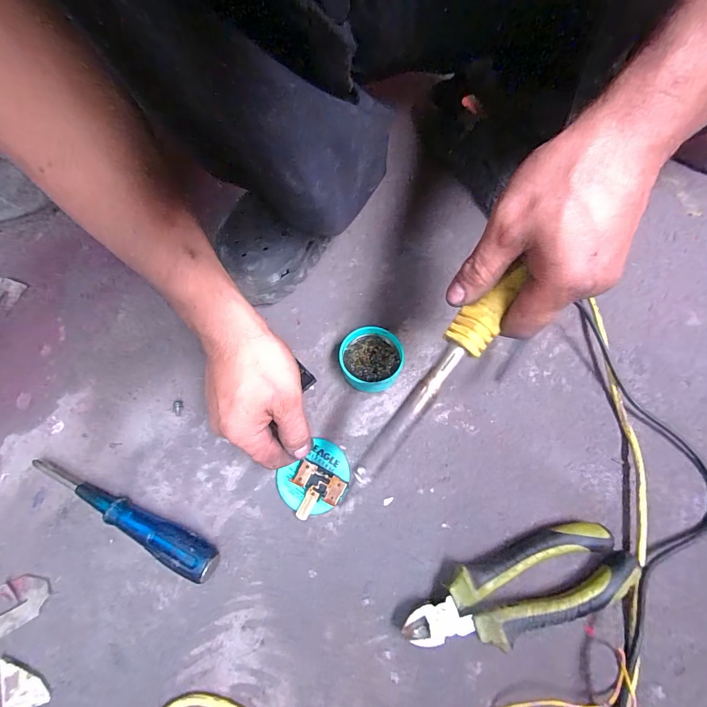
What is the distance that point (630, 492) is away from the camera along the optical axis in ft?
1.023

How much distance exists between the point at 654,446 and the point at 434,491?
0.207 metres

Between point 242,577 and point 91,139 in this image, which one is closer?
point 91,139

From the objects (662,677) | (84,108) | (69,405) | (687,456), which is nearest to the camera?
(84,108)

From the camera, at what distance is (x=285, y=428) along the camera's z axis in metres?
0.275

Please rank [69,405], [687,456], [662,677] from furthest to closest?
[69,405] → [687,456] → [662,677]

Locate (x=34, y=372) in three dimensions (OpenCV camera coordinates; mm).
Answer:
(-333, 20, 378)

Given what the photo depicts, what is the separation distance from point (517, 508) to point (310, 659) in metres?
0.203

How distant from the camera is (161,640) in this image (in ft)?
0.922

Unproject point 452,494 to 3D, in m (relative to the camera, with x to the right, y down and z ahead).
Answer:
(0.087, 0.124, 0.318)

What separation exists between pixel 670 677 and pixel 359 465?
279 millimetres

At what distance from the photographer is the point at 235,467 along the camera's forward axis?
33.4cm

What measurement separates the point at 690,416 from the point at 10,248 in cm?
78.0

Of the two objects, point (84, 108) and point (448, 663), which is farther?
point (448, 663)

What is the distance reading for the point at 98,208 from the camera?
0.757ft

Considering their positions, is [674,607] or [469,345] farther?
[674,607]

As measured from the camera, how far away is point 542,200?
7.33 inches

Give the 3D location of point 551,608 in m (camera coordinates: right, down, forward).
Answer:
(0.146, 0.188, 0.266)

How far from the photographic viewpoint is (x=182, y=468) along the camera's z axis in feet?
1.099

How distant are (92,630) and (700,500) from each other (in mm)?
510

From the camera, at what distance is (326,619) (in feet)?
0.930

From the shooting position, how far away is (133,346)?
38.8 centimetres

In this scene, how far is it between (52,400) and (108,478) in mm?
110
